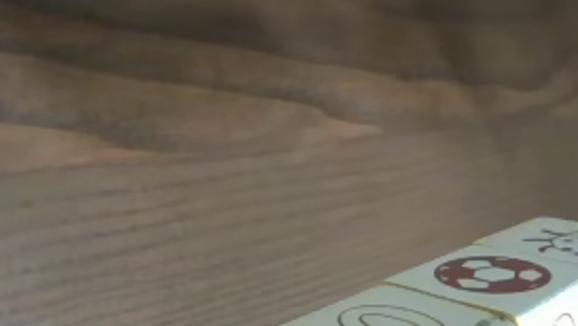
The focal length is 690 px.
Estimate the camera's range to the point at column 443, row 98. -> 30 centimetres.
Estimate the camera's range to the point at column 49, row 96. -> 19 centimetres.
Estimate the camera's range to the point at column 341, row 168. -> 26 centimetres.
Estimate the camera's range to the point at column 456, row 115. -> 31 centimetres.
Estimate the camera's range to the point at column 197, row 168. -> 22 centimetres.
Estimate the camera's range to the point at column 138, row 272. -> 20 centimetres.
